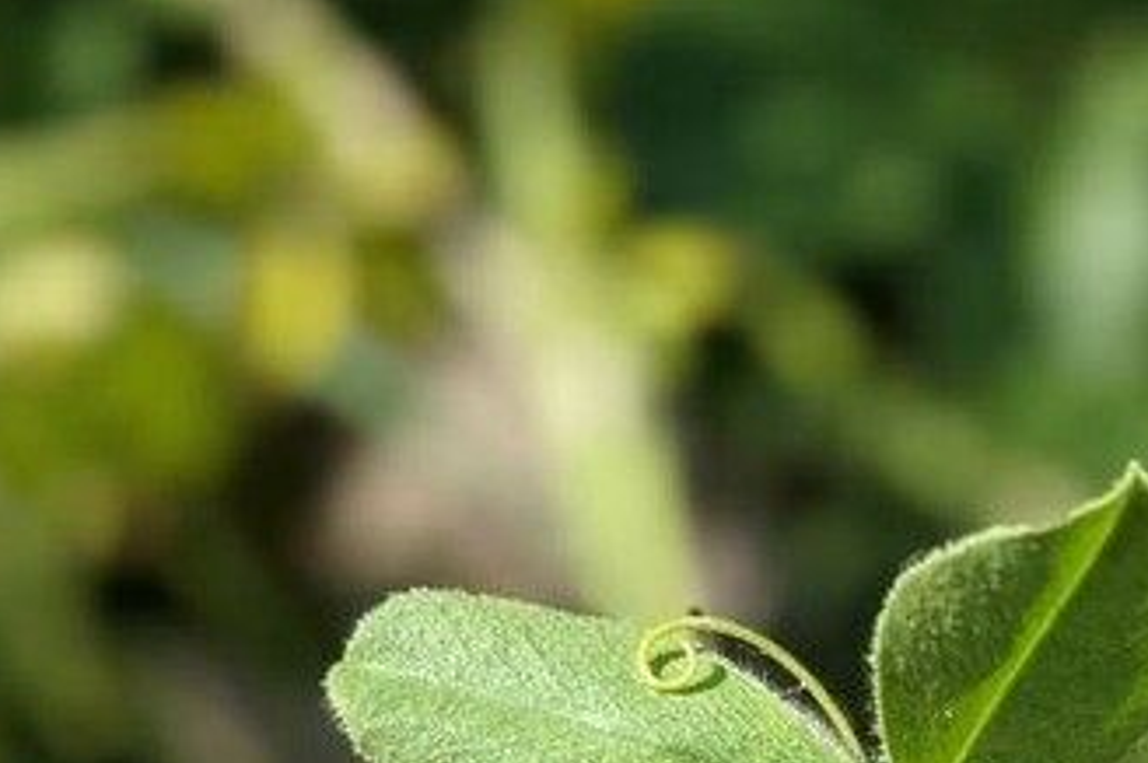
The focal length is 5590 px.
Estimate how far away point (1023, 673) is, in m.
0.24
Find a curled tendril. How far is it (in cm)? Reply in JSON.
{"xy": [698, 666], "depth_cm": 25.5}
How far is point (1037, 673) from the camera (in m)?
0.24
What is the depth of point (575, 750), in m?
0.25
